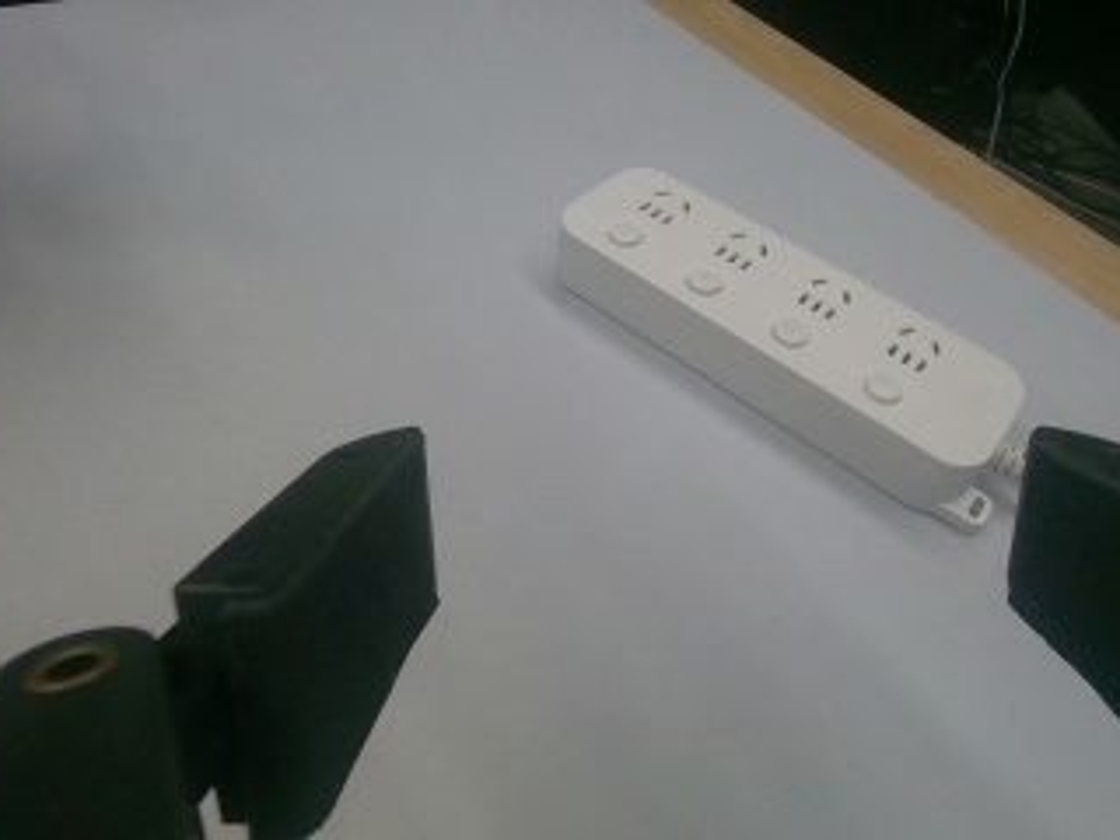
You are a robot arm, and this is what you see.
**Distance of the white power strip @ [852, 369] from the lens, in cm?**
Approximately 28.8 centimetres.

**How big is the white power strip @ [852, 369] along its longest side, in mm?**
Approximately 198 millimetres.

